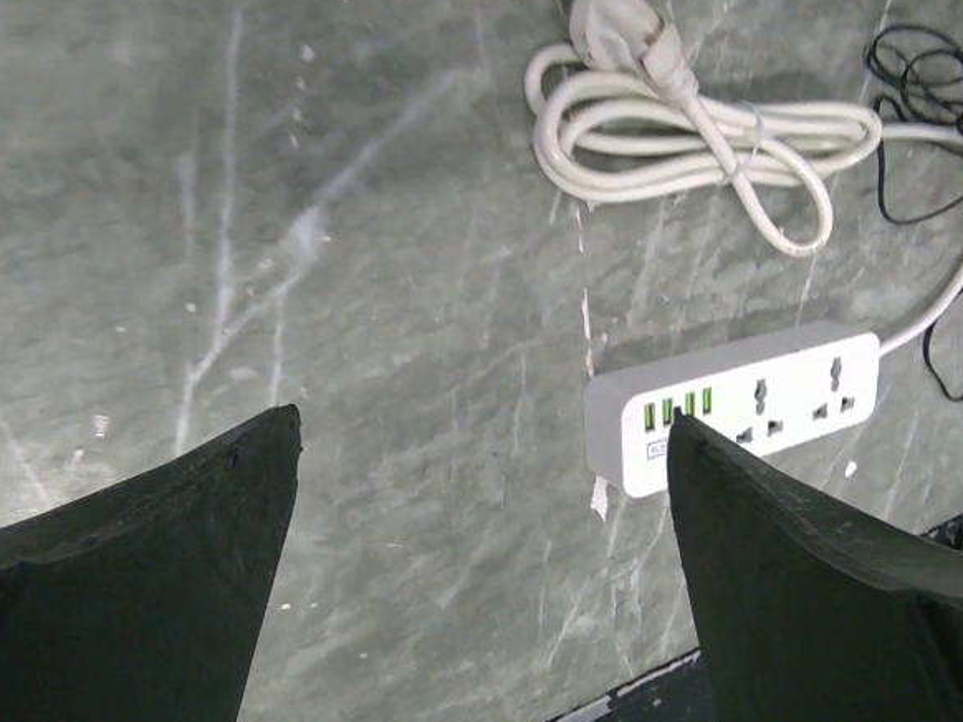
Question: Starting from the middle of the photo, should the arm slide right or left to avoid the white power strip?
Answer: Left.

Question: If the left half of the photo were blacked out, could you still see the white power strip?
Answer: Yes.

